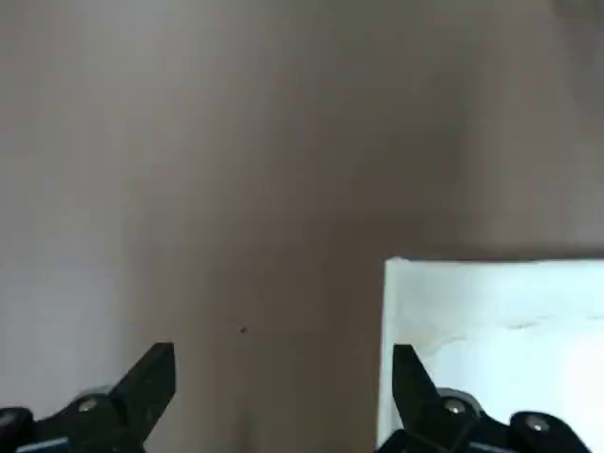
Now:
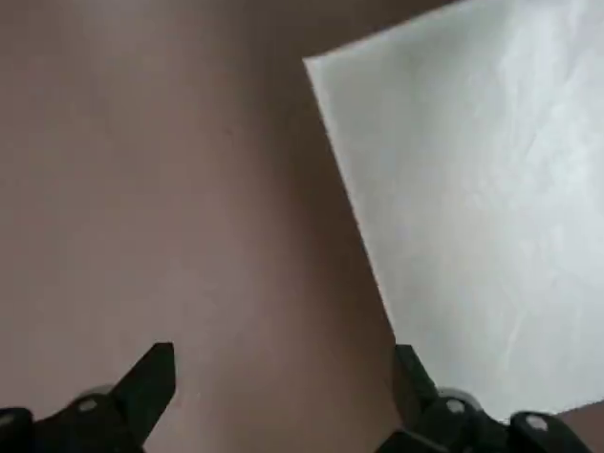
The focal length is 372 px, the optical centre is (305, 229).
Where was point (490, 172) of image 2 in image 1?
out of view
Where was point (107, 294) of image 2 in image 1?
out of view
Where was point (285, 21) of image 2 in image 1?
[368, 174]
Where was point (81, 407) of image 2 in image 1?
on the gripper
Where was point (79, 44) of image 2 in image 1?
[30, 75]
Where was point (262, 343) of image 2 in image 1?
out of view
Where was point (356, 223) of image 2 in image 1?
out of view
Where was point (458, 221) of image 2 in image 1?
out of view
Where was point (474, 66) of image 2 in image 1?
[584, 327]
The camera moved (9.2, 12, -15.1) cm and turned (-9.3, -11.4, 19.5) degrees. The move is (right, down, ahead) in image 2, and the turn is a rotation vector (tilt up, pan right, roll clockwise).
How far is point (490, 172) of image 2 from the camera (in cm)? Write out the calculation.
Same point in image 1: out of view, so can't triangulate
Depth by eye: about 40.0 cm
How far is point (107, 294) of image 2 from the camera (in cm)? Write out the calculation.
Same point in image 1: out of view, so can't triangulate
Depth by eye: about 42.1 cm
